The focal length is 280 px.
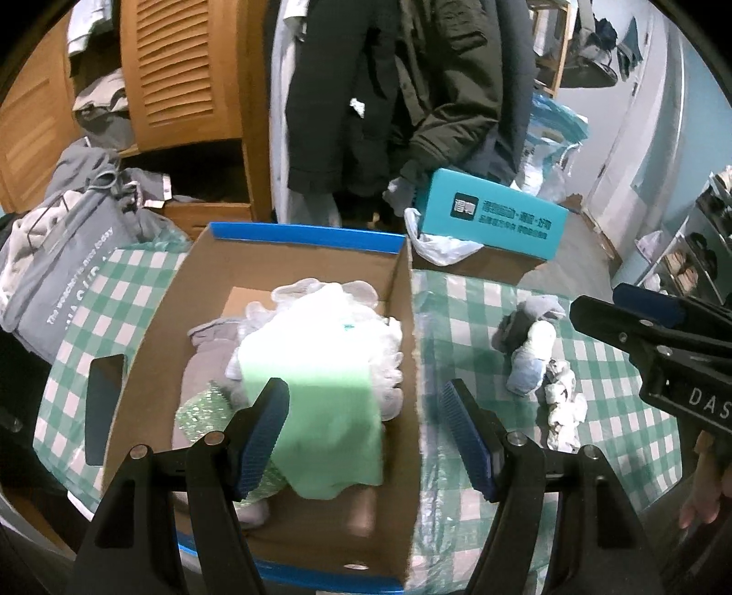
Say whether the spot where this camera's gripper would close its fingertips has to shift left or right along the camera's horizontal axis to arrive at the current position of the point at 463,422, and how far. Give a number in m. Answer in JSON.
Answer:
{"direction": "right", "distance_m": 0.035}

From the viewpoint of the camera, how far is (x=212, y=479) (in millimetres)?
54

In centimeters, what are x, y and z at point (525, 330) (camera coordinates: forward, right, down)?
(30.9, 20.2, 2.8)

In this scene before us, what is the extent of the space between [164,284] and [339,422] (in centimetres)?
35.5

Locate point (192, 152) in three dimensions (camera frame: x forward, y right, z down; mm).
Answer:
(754, -617, -560)

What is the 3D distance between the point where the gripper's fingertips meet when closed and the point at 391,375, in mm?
86

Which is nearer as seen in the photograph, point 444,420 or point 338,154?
point 444,420

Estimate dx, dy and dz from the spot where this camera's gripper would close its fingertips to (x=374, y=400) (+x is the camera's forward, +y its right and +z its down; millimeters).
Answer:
(53, 7, 27)

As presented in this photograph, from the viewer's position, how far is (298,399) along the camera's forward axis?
174 mm

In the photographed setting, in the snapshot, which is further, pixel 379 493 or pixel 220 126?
pixel 220 126

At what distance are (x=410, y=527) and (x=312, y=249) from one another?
0.889ft

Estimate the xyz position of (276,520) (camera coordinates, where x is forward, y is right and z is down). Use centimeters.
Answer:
(19.9, -8.3, 19.9)

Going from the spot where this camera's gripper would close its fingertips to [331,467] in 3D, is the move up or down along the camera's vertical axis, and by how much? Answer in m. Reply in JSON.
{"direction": "down", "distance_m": 0.081}

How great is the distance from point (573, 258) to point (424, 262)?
3.493 ft

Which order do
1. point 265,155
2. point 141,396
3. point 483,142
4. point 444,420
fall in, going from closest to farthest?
point 141,396 → point 444,420 → point 483,142 → point 265,155

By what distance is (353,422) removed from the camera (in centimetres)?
17.7

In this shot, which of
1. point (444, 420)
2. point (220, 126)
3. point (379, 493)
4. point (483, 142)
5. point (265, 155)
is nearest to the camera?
point (379, 493)

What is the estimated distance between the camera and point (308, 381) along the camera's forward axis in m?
0.18

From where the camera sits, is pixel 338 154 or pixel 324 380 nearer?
pixel 324 380

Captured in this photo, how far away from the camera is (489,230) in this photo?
0.52 metres

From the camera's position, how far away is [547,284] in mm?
973

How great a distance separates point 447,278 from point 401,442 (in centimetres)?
25.1

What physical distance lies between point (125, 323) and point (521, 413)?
0.56m

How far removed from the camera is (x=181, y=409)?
0.20 m

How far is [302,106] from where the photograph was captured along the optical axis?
1.393 ft

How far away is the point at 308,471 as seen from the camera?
176 millimetres

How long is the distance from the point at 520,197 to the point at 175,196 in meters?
0.99
